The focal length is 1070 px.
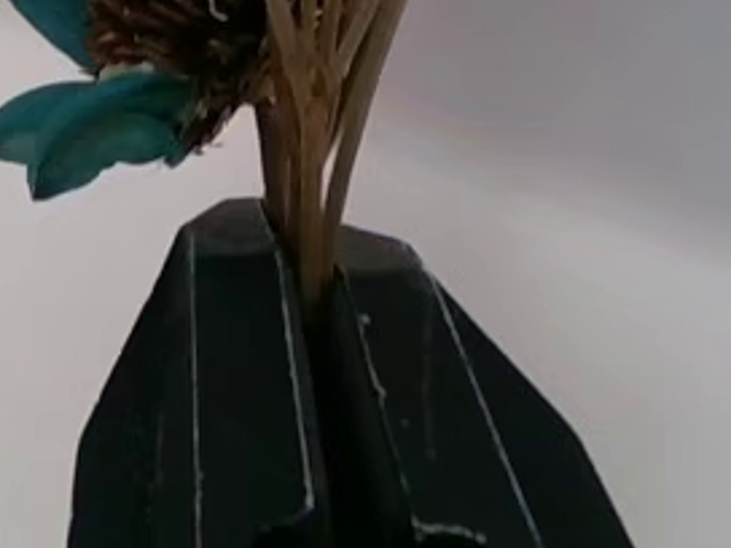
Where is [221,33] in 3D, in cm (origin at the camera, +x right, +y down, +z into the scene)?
(-1.2, -2.1, 9.0)

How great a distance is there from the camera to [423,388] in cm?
7.4

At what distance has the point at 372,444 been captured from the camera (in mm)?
71

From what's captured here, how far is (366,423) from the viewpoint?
0.072 meters

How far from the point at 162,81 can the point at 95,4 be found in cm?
1.0

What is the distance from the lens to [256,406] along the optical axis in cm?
7.0

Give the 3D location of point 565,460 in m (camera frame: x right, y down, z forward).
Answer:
(0.012, 0.012, 0.072)

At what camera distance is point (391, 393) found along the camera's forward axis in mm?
73

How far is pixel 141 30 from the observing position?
0.091 meters

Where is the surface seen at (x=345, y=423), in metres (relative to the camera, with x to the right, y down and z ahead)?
(-0.002, 0.010, 0.074)

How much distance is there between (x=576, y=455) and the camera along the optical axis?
0.239 feet

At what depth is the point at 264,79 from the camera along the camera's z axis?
0.091m

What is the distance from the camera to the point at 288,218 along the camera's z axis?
8.9 cm
